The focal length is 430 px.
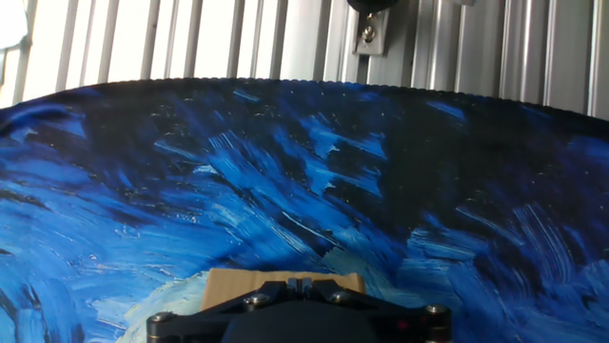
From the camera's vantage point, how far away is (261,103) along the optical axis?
378 mm

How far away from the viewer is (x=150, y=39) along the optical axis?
0.393 m

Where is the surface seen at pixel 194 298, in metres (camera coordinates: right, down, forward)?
(-0.095, 0.110, 0.362)

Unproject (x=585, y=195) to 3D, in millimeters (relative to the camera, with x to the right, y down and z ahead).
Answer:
(233, 23, 361)

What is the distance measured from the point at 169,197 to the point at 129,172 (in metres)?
0.042

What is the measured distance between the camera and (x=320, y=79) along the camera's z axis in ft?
1.255

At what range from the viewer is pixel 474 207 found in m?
0.364

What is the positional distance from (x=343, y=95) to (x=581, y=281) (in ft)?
0.823

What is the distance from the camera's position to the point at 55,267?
0.378m

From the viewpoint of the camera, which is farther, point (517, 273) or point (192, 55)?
point (192, 55)

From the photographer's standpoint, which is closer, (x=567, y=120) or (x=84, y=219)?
(x=567, y=120)

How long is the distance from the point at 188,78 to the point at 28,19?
0.546ft

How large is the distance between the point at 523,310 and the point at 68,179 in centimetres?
40.5

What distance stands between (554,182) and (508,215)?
4.7 centimetres

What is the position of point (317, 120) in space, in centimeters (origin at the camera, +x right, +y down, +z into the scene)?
(0.9, -4.1, 37.5)

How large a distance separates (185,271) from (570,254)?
324mm

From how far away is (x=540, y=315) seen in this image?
1.170 ft

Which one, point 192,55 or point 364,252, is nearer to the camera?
point 364,252

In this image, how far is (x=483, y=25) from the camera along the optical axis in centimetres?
37.9

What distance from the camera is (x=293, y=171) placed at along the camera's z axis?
37.3cm

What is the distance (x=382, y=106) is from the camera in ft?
1.219
